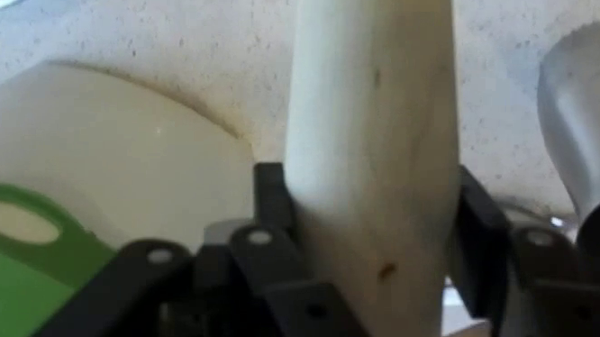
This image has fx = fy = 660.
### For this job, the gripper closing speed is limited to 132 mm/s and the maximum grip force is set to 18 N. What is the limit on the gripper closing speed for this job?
The gripper closing speed is limited to 132 mm/s.

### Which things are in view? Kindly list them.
In view are a pale cylindrical object, black gripper parts, a green item with an opening, a whitish flat item, a grey curved item and a speckled light surface.

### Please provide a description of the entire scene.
A pale, wooden-looking cylindrical object stands out in the centre, with dark gripper parts on either side of it. Behind it is a light, speckled surface, with a whitish flat item and a bright green item on the left and a grey, smoothly curved item on the right. The image is somewhat blurry.

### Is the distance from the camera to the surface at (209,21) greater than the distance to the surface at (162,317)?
yes

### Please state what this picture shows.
The picture shows a close view of a pale, rounded, wooden-looking object between the dark parts of a gripper, with several other items around it.

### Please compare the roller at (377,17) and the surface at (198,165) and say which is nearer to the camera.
roller at (377,17)

